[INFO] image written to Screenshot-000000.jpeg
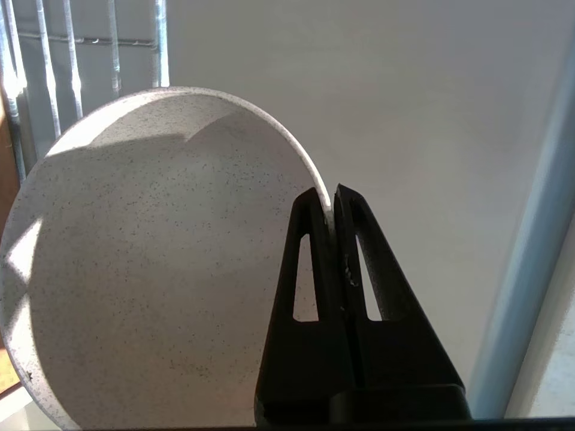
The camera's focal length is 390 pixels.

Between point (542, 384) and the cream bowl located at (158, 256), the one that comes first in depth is the cream bowl located at (158, 256).
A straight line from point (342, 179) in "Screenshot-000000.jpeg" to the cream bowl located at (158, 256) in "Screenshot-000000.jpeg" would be 14.7 cm long.
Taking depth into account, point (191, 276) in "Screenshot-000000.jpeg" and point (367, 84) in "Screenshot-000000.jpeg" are 17.2 cm apart.
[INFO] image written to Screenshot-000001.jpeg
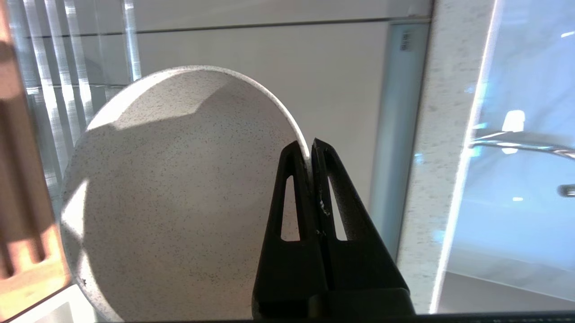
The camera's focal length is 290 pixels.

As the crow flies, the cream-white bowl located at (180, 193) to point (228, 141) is 4.4 cm.
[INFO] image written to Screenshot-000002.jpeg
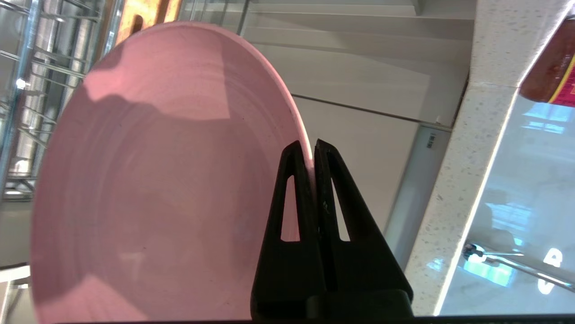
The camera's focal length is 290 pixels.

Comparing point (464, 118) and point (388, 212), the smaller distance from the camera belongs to point (464, 118).
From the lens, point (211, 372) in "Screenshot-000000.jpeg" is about 16.9 cm away.
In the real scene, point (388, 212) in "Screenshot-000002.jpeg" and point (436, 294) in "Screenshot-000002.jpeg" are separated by 9.5 cm, point to point.
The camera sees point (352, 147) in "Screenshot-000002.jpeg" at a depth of 36.1 cm.
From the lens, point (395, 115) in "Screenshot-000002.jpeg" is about 33.9 cm away.
